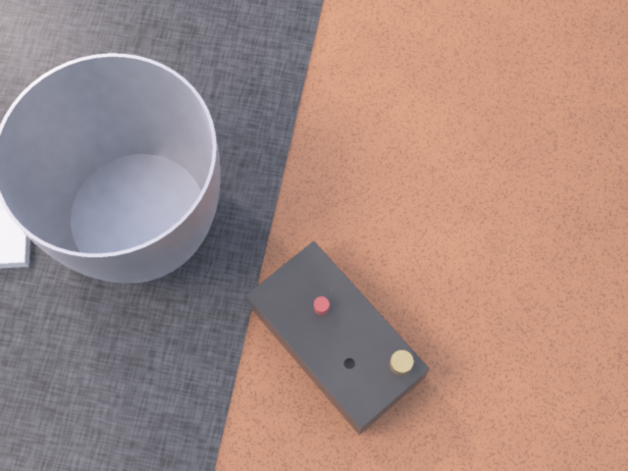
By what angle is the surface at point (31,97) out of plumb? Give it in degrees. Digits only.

1

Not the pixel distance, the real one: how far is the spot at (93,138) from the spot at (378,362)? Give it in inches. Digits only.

11

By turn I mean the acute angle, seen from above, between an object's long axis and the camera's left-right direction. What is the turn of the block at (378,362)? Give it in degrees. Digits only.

50

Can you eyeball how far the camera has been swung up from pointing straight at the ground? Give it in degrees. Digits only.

20

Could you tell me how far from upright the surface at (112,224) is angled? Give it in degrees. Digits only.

90

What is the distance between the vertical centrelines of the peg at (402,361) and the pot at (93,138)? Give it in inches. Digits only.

9

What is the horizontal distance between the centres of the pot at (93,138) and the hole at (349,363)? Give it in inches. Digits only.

8

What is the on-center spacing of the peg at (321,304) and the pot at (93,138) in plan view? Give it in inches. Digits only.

6

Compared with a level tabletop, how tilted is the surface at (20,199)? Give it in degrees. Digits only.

84

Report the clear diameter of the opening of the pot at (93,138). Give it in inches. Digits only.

5

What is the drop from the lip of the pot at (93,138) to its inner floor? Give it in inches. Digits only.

4

